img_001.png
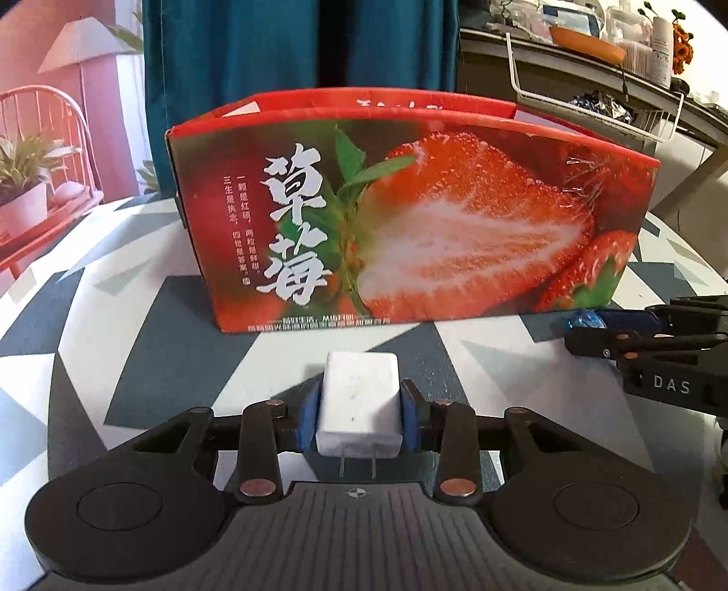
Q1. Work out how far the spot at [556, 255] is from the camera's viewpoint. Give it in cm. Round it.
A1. 19cm.

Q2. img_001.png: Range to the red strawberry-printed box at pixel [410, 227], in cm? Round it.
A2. 17cm.

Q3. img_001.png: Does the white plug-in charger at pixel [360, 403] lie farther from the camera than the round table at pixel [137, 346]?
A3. No.

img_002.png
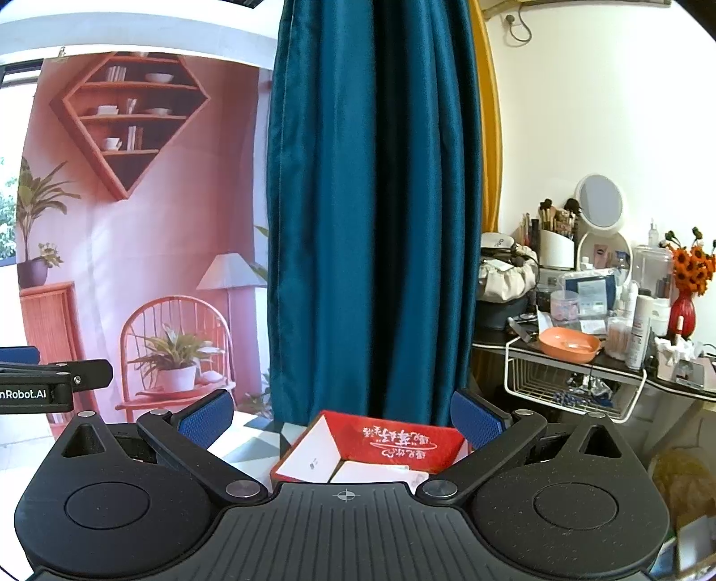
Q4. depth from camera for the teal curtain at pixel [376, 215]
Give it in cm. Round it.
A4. 65cm.

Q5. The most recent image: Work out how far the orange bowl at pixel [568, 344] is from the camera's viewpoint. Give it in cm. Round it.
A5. 61cm.

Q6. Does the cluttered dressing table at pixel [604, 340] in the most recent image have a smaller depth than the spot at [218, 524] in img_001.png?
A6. No.

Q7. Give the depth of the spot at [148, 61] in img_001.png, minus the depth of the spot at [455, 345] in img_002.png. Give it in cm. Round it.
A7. -45cm.

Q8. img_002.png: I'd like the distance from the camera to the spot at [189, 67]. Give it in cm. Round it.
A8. 86cm.

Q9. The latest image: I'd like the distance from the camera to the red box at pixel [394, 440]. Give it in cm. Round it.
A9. 63cm.

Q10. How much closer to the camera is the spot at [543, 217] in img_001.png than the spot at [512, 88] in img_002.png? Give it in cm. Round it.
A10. 78cm.

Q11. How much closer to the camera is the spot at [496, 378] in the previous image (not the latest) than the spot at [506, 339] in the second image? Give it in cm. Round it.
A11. 57cm.

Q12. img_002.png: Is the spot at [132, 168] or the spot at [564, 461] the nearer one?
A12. The spot at [564, 461].

